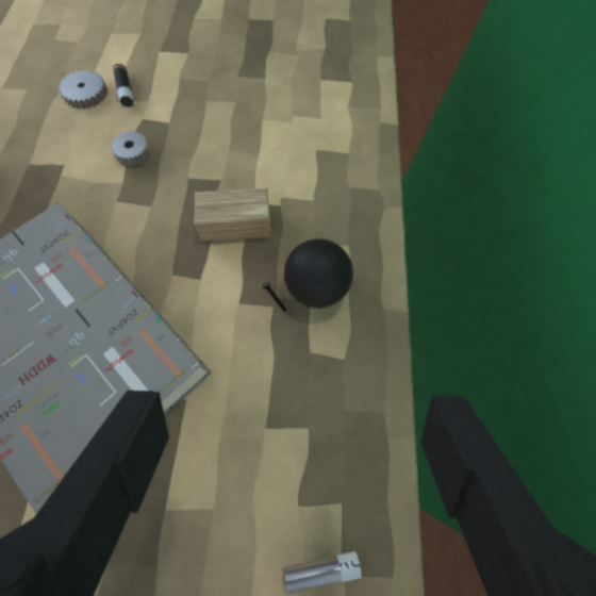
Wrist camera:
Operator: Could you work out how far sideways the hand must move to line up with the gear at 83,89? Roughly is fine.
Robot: In the left-right direction, the gear at 83,89 is displaced from the claw by 23 centimetres left.
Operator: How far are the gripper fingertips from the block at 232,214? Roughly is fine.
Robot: Straight-line range from the fingertips to the block at 232,214: 22 centimetres.
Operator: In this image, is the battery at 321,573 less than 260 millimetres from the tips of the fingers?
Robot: Yep.
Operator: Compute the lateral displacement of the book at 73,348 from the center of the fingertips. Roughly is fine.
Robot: Centering the tool tip on the book at 73,348 calls for a sideways translation of 16 centimetres left.
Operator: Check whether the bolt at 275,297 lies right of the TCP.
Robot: Nope.
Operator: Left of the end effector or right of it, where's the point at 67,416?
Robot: To line up with the point at 67,416, the gripper must shift left.
